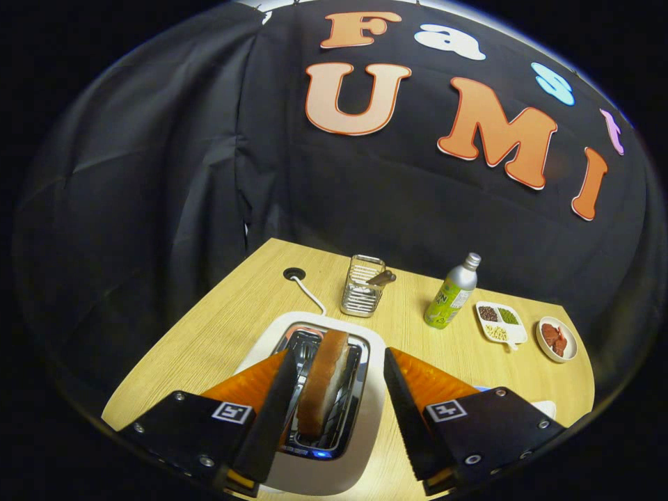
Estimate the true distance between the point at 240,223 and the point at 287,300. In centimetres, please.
That's roughly 50.9 centimetres.

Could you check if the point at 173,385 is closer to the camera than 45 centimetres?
yep

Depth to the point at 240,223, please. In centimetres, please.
81.9 centimetres.

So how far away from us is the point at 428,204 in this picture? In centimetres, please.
62.0 centimetres, roughly.

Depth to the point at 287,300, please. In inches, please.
I'd say 17.8 inches.

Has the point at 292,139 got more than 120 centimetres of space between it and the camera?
nope

